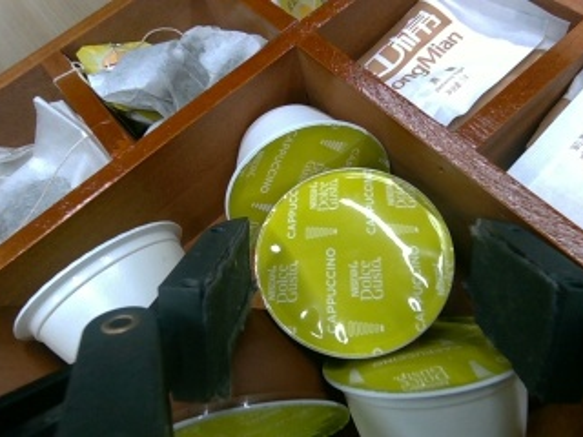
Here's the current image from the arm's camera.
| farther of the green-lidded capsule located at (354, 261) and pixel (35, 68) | pixel (35, 68) |
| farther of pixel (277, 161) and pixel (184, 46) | pixel (184, 46) |
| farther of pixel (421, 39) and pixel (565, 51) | pixel (421, 39) |
